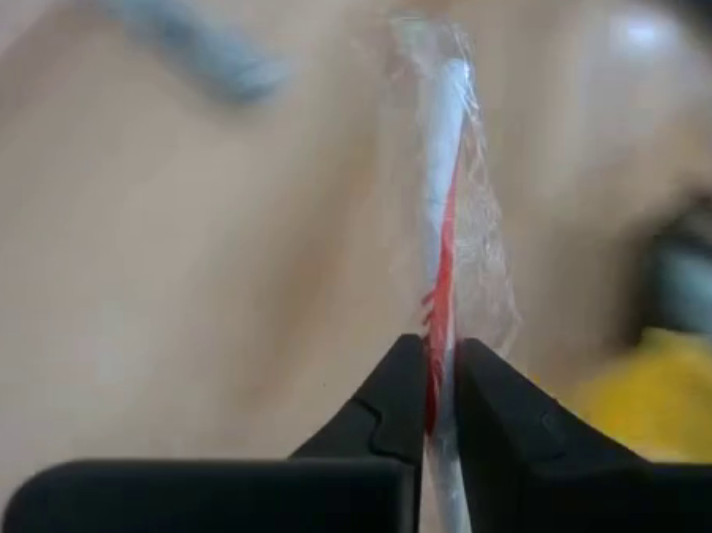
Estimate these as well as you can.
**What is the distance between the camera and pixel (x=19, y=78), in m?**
0.189m.

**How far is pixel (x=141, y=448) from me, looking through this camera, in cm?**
16.8cm.

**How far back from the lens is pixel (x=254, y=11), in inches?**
9.4in.

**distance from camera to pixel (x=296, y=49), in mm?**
243mm.

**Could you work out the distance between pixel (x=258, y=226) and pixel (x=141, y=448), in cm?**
8.9cm.

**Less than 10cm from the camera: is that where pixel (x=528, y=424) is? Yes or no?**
Yes.

